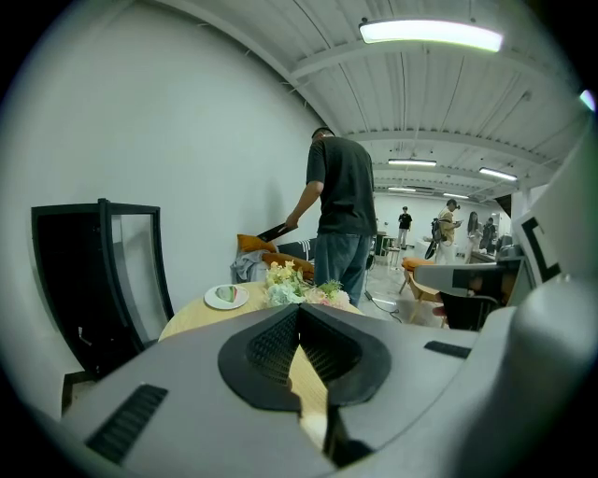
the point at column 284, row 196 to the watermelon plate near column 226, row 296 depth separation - 1.21 m
